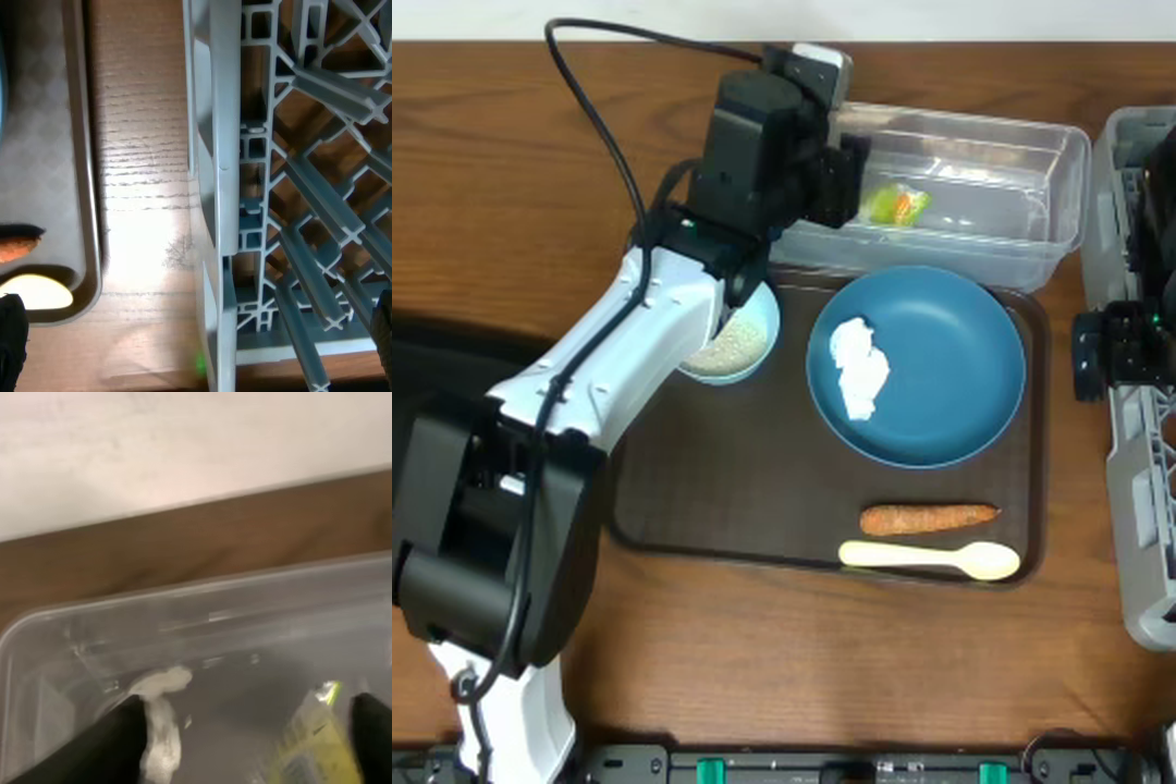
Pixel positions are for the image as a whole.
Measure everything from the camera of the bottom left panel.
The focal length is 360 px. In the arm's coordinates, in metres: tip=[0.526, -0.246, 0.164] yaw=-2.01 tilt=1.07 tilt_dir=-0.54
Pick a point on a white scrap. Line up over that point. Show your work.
White scrap: at (162, 718)
Where the gripper would land: (198, 782)
Gap right in the picture ≈ -0.027 m
Gap up in the picture ≈ 0.039 m
Picture right, in the arm's axes = (cos(yaw), sin(yaw)) = (cos(-2.01), sin(-2.01)) = (-0.425, -0.905)
Picture up, in the arm's axes = (-sin(yaw), cos(yaw)) = (0.905, -0.425)
Move = gap right * picture right + gap up * picture up = -0.027 * (-0.425, -0.905) + 0.039 * (0.905, -0.425) = (0.047, 0.008) m
New position = tip + move = (0.526, -0.246) + (0.047, 0.008) = (0.573, -0.238) m
Length of the move = sqrt(0.047^2 + 0.008^2) = 0.048 m
Already lined up (within 0.02 m)? 0.048 >= 0.02, so no
